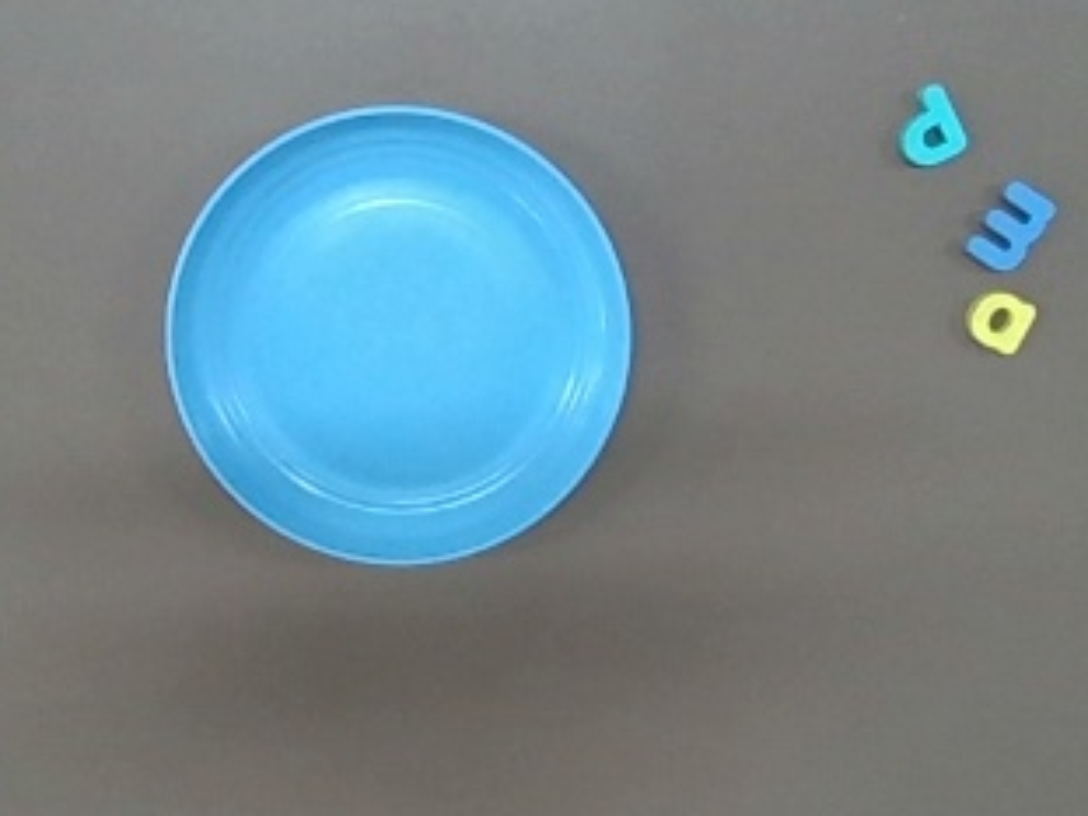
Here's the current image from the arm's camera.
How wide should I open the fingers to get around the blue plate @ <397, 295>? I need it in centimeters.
Approximately 19.6 centimeters.
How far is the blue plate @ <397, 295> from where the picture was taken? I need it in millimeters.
Approximately 595 millimeters.
